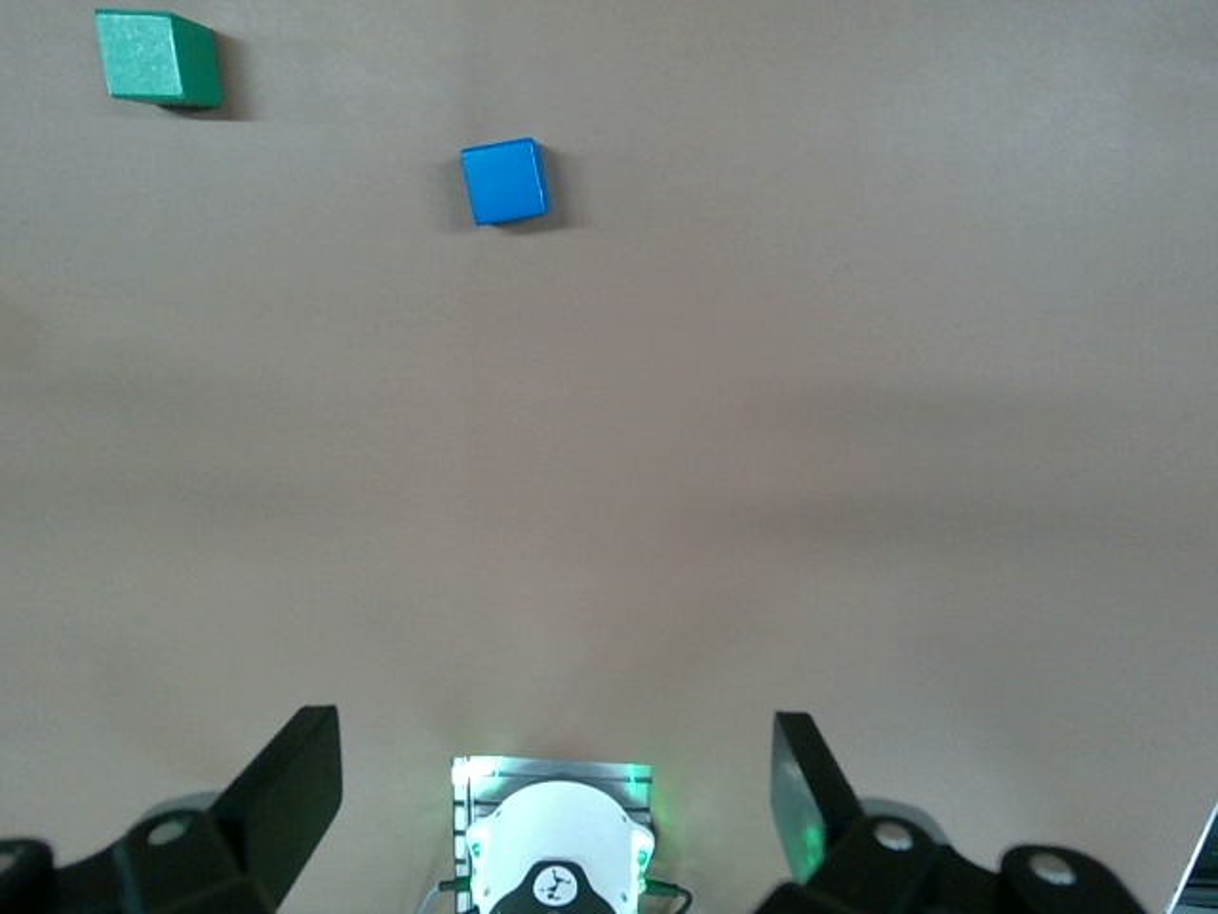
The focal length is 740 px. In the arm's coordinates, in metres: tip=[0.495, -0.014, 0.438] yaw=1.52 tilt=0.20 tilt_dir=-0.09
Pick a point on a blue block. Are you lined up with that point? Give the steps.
Blue block: pixel (505, 172)
Going straight down, the gripper lands at: (598, 360)
Gap right in the image ≈ -0.060 m
Gap up in the image ≈ 0.137 m
Image right, in the arm's axes = (cos(yaw), sin(yaw)) = (cos(1.52), sin(1.52)) = (0.051, 0.999)
Image up, in the arm's axes = (-sin(yaw), cos(yaw)) = (-0.999, 0.051)
Move = gap right × image right + gap up × image up = -0.060 × (0.051, 0.999) + 0.137 × (-0.999, 0.051) = (-0.140, -0.053) m
Target = tip + move = (0.495, -0.014) + (-0.140, -0.053) = (0.355, -0.067) m
Distance to move = √((-0.140)² + (-0.053)²) = 0.150 m
Lined up (within 0.02 m)? 0.150 ≥ 0.02, so no
